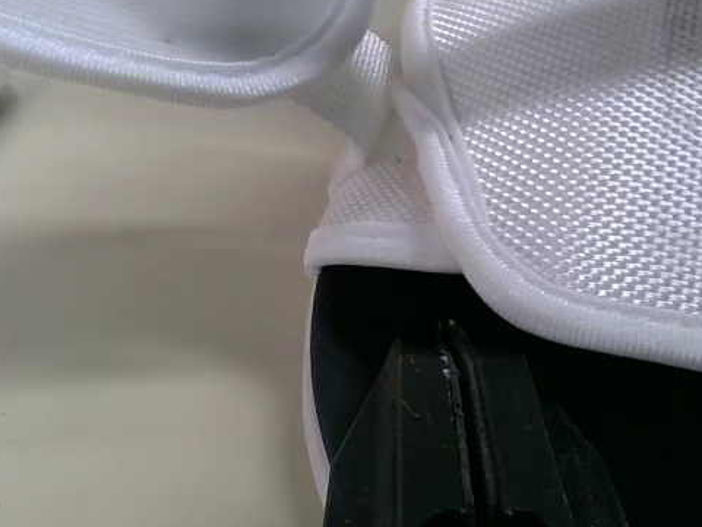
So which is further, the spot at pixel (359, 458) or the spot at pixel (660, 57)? spot at pixel (660, 57)
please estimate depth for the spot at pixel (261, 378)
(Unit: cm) 13.3
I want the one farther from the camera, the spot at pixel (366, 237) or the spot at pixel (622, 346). spot at pixel (366, 237)
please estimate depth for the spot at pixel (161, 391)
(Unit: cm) 13.5
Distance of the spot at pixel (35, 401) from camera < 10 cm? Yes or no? No.
